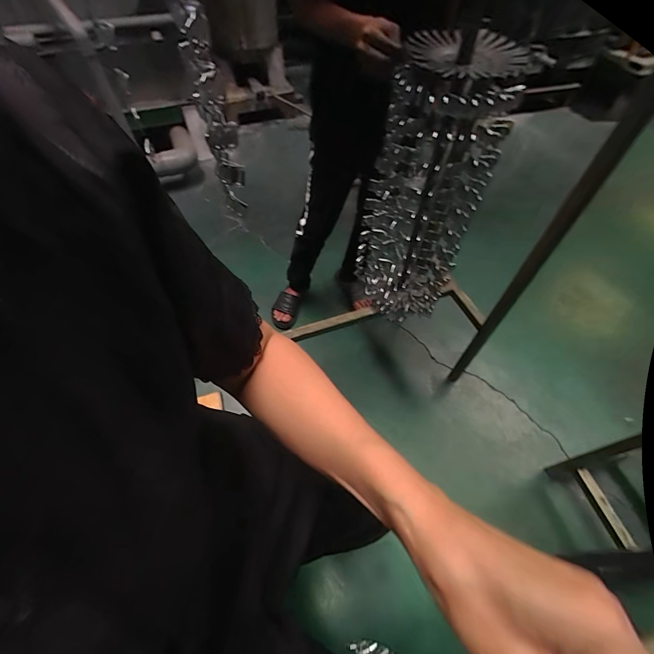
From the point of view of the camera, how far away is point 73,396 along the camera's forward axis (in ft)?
0.527

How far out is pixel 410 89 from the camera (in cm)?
58.9

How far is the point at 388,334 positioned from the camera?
1401mm

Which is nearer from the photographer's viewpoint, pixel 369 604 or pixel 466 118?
pixel 466 118

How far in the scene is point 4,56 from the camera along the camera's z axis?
0.400ft

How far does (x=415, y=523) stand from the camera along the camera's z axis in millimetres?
181

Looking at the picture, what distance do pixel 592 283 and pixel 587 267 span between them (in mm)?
81

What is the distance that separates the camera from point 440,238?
2.590 feet

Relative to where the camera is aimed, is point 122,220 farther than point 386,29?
No

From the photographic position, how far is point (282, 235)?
5.755ft

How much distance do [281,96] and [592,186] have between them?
215.0cm

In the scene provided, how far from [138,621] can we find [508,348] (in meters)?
1.461

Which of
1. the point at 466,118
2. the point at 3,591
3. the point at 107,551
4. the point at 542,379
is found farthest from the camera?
the point at 542,379

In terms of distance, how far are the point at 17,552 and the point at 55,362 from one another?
91mm

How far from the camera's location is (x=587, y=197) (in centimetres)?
70.8

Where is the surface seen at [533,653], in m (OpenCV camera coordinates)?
(0.085, 0.134, 0.141)

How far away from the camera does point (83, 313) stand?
154mm

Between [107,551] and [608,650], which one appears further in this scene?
[107,551]

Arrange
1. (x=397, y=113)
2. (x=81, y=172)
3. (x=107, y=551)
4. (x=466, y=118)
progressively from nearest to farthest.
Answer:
(x=81, y=172) → (x=107, y=551) → (x=466, y=118) → (x=397, y=113)

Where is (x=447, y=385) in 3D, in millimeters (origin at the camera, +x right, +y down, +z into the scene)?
(460, 223, 1308)

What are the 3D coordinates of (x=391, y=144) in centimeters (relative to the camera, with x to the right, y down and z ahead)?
(12.9, -36.5, 68.5)

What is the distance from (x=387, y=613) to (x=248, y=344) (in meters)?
1.025

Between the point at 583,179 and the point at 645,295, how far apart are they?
129.3 centimetres
